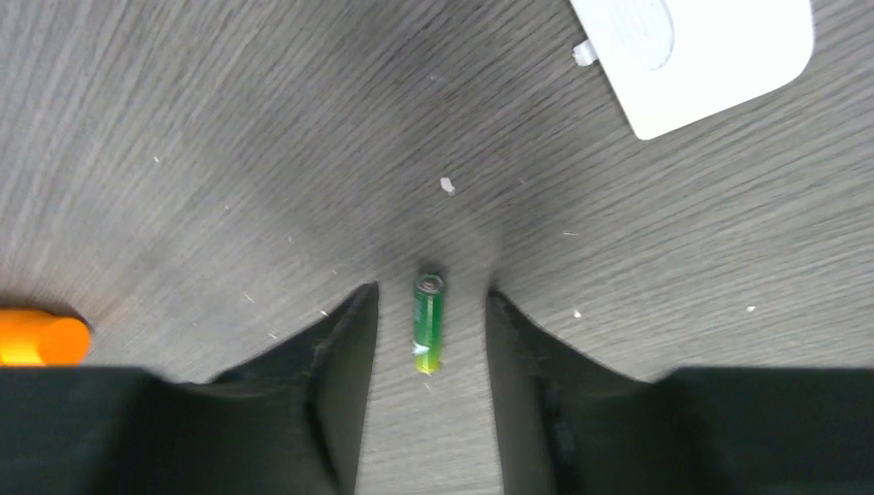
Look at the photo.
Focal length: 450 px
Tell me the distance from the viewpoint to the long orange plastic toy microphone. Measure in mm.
200
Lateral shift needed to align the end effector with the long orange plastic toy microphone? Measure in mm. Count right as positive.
-177
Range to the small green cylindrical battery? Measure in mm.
149
